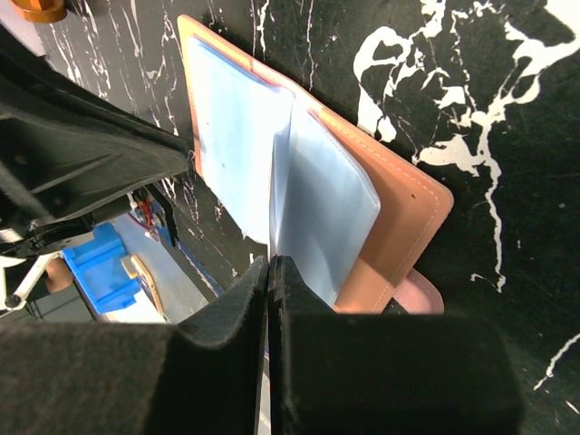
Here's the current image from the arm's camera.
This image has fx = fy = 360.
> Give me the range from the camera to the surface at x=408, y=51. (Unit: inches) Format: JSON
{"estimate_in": 4.0}
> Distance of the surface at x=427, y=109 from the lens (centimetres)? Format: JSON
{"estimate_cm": 10.6}
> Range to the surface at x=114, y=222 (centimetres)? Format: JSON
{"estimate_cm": 76.0}
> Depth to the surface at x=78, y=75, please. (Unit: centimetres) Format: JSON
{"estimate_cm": 42.6}
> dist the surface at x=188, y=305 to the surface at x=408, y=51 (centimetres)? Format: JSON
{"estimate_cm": 51.0}
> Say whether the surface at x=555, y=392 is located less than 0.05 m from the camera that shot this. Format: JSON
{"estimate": false}
